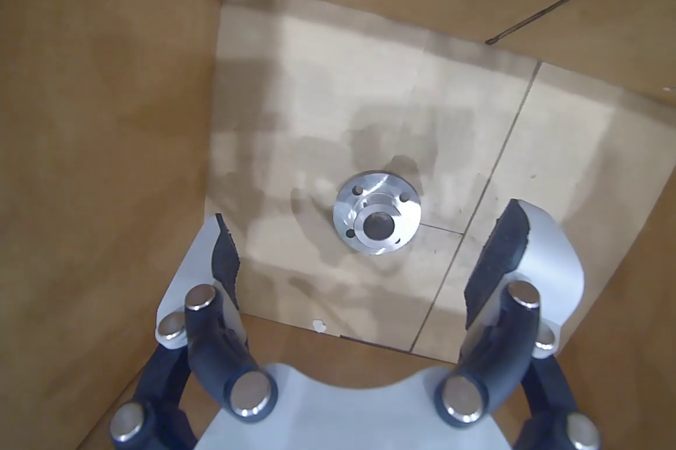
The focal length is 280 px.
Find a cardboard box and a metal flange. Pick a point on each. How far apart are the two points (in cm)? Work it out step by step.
Cardboard box: pixel (106, 81), depth ≈ 9.3 cm
Metal flange: pixel (377, 222), depth ≈ 17.9 cm
Offset across the image ≈ 11.3 cm
Depth offset = 17.9 − 9.3 = 8.6 cm
Distance = √(offset across the image² + depth offset²) = √(11.3² + 8.6²) = 14.2 cm
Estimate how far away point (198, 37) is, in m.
0.136
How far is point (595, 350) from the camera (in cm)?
19.1
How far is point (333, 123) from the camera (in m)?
0.169
